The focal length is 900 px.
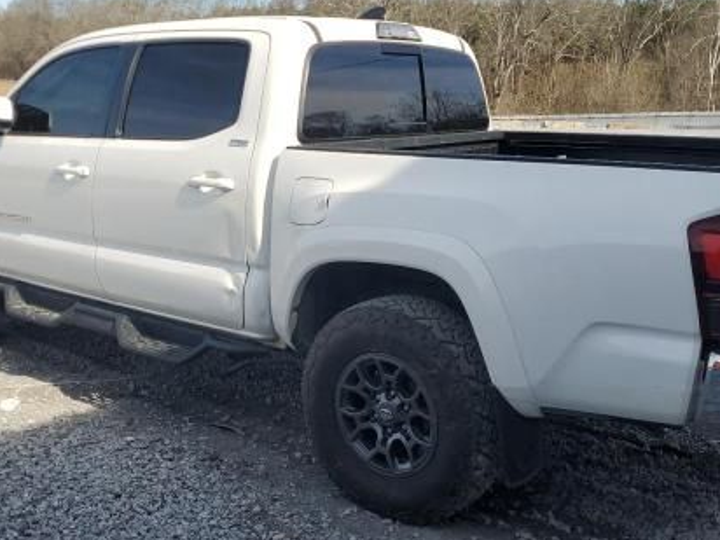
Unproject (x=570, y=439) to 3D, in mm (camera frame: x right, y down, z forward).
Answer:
(1059, 853, 4529)

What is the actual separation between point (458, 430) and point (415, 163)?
1.02 meters

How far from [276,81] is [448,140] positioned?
42.2 inches

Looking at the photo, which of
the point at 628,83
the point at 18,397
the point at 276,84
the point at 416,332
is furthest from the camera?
the point at 628,83

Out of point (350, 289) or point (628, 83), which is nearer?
point (350, 289)

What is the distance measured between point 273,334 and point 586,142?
2049 mm

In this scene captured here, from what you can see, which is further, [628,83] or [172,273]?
[628,83]

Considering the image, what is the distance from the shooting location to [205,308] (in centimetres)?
420

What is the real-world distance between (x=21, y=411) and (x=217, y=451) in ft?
4.05

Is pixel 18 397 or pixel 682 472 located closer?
pixel 682 472

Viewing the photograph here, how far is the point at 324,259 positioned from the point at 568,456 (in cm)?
165

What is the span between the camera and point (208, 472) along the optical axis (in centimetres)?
408

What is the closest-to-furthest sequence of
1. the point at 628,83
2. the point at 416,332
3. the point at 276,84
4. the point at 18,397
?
the point at 416,332, the point at 276,84, the point at 18,397, the point at 628,83

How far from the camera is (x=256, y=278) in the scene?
4.02 metres

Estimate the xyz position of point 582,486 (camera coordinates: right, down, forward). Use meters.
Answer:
(1.00, 0.97, 4.03)

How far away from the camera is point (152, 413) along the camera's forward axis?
4.84m

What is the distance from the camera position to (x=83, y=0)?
67446 mm

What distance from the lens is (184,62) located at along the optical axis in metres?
4.46

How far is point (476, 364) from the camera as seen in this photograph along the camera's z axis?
336 centimetres

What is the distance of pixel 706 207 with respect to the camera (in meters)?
2.77

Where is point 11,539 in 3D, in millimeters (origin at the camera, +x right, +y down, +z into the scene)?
(-1322, 1020, 3392)

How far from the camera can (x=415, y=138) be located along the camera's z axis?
444 cm

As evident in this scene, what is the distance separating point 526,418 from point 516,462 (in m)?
0.18
